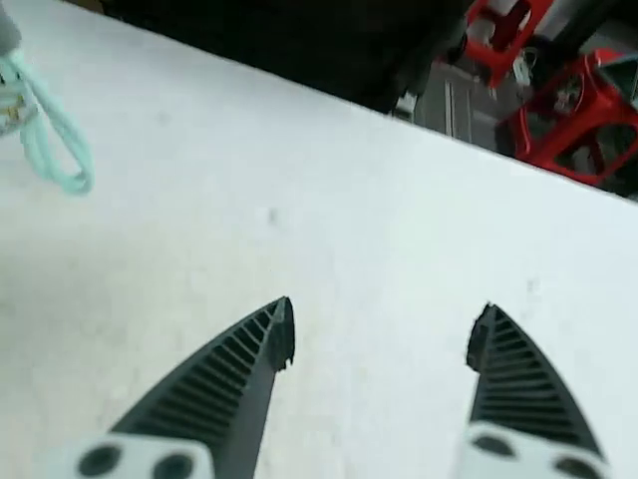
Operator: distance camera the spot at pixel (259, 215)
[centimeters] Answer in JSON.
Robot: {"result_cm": 36.0}
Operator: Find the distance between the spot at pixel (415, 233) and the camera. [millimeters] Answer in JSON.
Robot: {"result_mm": 395}
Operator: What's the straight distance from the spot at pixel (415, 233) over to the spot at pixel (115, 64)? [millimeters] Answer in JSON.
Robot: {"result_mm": 299}
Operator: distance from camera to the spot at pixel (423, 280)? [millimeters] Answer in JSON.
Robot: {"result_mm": 374}
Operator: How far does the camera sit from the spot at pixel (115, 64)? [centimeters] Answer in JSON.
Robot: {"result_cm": 39.1}
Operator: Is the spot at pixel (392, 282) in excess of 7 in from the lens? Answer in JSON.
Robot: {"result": true}
